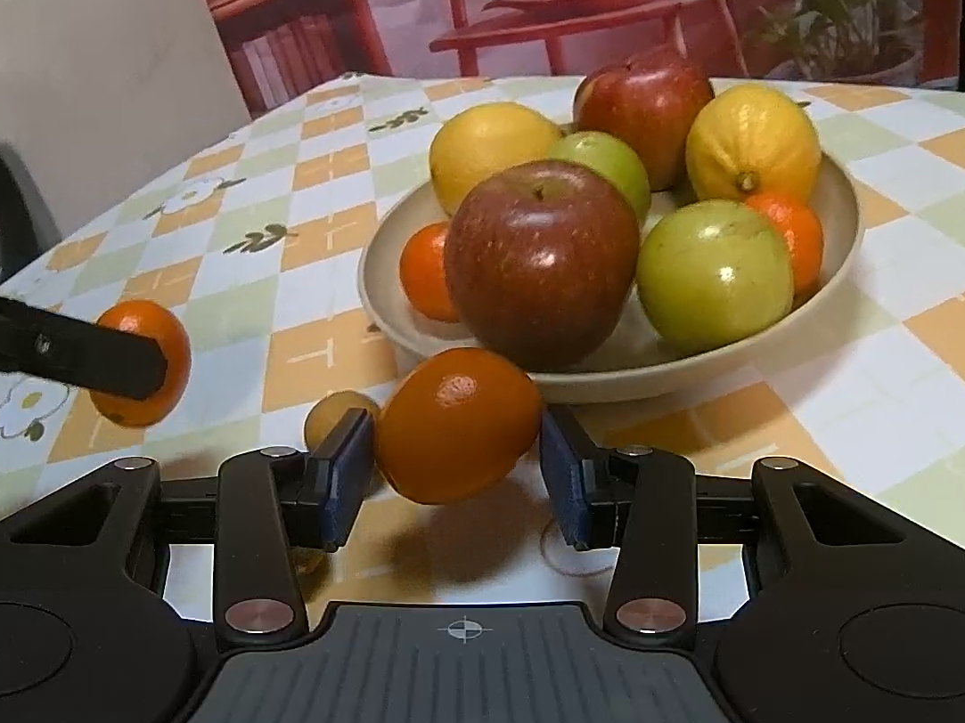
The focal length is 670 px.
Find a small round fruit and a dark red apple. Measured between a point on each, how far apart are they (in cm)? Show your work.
Small round fruit: at (454, 428), depth ≈ 13.6 cm
Dark red apple: at (543, 239), depth ≈ 18.6 cm
Difference across the image ≈ 4.8 cm
Depth difference = 18.6 - 13.6 = 5.0 cm
Total distance = √(difference across the image² + depth difference²) = √(4.8² + 5.0²) = 6.9 cm
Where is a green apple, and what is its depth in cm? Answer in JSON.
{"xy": [712, 267], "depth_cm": 17.1}
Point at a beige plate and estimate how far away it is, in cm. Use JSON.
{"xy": [663, 372], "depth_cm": 16.7}
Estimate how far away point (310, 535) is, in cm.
9.8
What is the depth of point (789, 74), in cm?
94.7
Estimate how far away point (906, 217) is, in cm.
23.0
